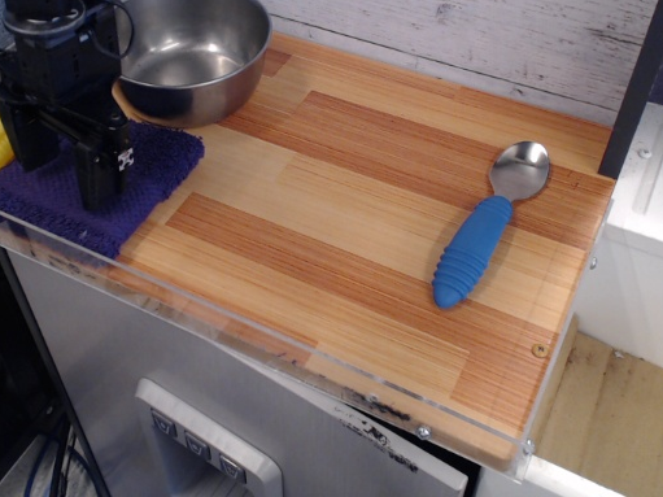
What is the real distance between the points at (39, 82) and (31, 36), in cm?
3.4
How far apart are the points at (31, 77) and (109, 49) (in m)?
0.043
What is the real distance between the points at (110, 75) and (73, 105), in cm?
3.3
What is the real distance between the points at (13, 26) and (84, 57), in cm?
4.2
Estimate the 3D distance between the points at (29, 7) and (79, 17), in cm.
2.4
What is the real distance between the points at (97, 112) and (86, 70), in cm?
2.7
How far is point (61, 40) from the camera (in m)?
0.394
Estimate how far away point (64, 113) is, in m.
0.434
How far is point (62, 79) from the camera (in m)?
0.406
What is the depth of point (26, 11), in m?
0.383
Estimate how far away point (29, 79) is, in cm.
41.5
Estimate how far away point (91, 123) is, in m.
0.428
